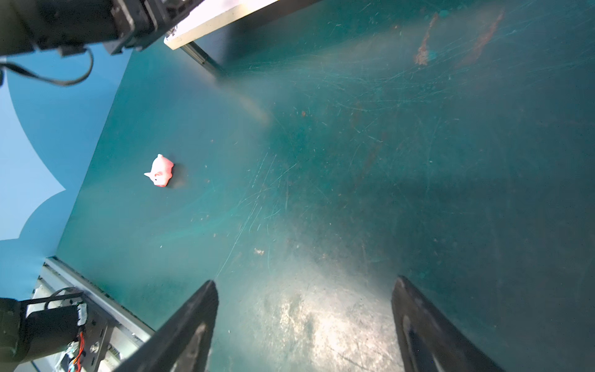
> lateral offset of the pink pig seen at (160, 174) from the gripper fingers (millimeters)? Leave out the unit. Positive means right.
-228
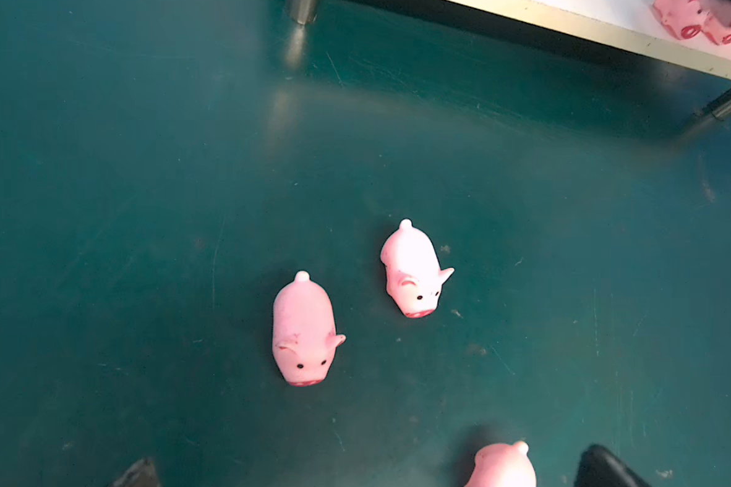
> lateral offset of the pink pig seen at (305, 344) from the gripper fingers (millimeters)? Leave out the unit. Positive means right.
-26
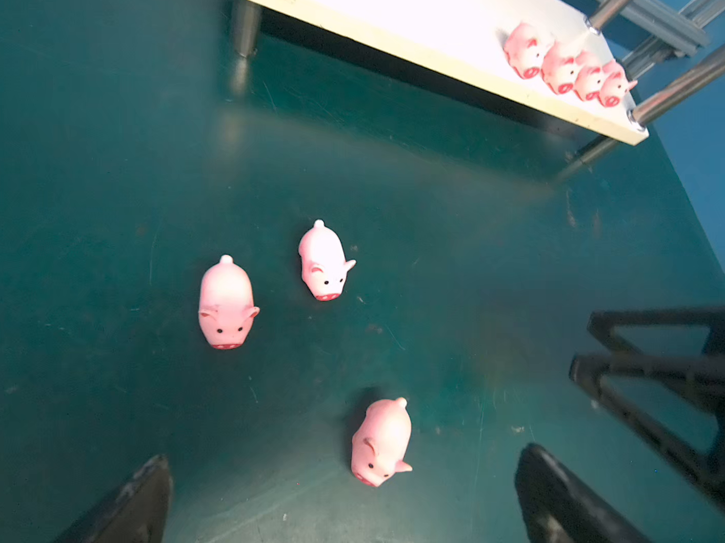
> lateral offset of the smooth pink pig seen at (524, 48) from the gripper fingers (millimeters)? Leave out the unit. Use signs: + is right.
176
